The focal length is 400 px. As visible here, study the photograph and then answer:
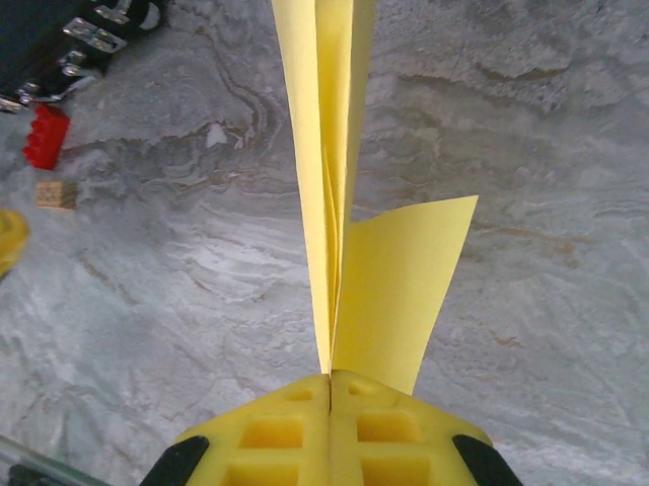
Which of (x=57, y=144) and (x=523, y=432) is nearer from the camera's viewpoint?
(x=523, y=432)

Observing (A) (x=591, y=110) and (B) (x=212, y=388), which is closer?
(A) (x=591, y=110)

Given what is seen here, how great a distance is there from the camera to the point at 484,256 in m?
0.190

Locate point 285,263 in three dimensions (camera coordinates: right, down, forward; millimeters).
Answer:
(-26, 13, 257)

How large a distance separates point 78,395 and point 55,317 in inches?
3.65

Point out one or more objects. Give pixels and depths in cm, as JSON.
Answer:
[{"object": "small tan block", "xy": [56, 195], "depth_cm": 40.7}, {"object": "brick", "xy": [46, 137], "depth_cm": 42.0}, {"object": "folded layers", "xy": [330, 172], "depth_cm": 9.4}]

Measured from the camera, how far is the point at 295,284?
25.1cm

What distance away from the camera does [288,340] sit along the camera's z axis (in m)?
0.253

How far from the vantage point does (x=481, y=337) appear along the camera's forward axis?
0.189 metres

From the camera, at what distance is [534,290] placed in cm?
17.7

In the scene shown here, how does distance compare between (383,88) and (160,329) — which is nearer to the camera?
(383,88)

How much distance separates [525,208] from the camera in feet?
0.593

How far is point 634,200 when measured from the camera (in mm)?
159

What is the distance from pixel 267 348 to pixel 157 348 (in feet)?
0.398

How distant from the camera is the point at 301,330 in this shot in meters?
0.248

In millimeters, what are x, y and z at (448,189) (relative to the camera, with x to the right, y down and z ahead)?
(62, -27, 200)

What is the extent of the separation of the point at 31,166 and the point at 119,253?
0.736 feet

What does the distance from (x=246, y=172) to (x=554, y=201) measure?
0.191 meters
